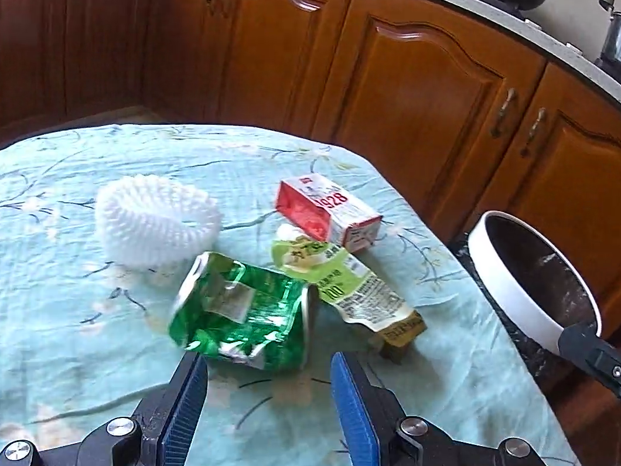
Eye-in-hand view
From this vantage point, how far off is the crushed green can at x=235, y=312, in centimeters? I'd say 21 centimeters.
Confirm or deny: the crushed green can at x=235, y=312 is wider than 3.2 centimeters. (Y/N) Y
